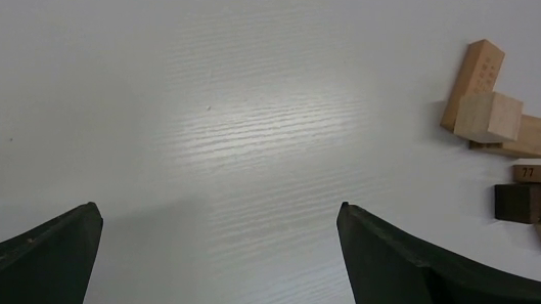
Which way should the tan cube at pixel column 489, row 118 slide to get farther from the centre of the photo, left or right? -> Right
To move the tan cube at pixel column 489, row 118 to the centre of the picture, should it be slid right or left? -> Left
